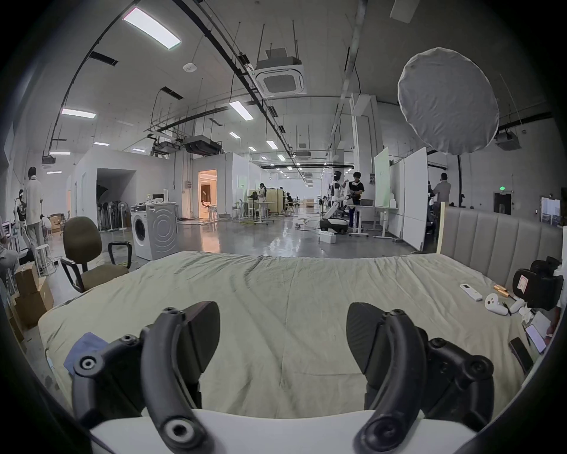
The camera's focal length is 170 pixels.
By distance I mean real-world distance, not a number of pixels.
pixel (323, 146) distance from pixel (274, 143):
2.44 m.
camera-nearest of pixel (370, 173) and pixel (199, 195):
Pixel (370, 173).
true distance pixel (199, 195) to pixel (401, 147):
9.18 m.
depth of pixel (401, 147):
5.61 m.
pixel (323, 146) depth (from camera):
7.50 m.
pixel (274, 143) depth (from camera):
7.04 m.
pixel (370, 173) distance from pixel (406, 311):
5.83 m.
